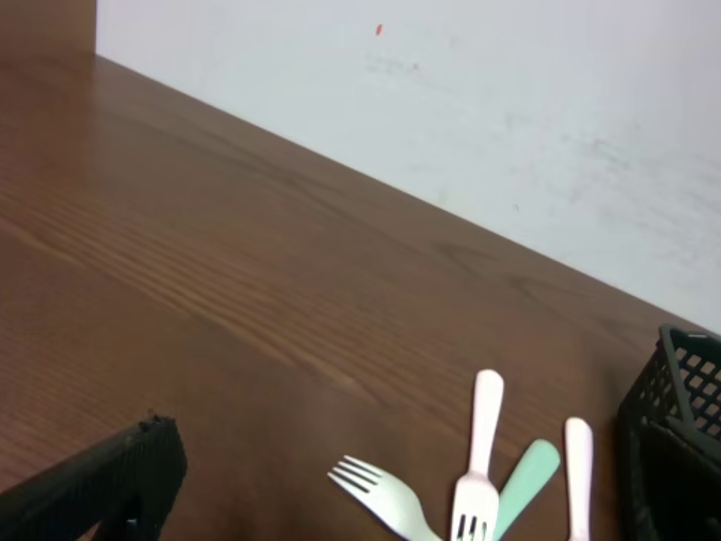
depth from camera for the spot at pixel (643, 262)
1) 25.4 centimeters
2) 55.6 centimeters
2

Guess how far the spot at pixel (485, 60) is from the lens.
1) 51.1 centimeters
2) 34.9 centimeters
1

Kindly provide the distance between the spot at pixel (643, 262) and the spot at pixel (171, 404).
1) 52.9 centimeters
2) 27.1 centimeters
1

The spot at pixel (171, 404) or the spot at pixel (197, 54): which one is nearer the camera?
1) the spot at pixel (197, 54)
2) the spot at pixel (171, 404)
2

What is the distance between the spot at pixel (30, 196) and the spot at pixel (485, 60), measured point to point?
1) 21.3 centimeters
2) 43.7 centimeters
2

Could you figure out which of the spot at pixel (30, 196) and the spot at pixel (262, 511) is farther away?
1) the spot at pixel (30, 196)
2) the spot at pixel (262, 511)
1

